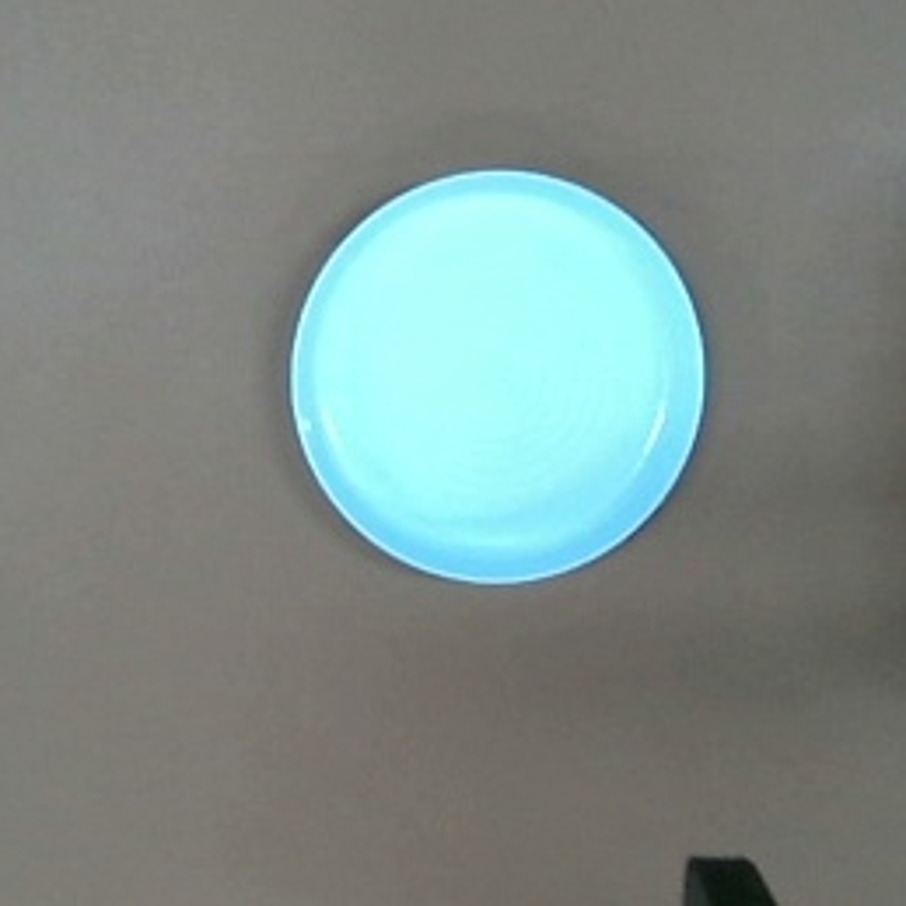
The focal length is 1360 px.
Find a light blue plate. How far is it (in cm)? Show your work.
Location: (501, 355)
Opposite edges: (292, 377), (704, 377)
Apparent size = 704 - 292 = 412 px
Physical size ≈ 18.7 cm
Depth = focal length · physical size / apparent size = 1360 · 18.7 / 412 = 61.7 cm
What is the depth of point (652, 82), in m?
0.621
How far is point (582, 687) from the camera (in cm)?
64.2
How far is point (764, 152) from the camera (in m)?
0.624
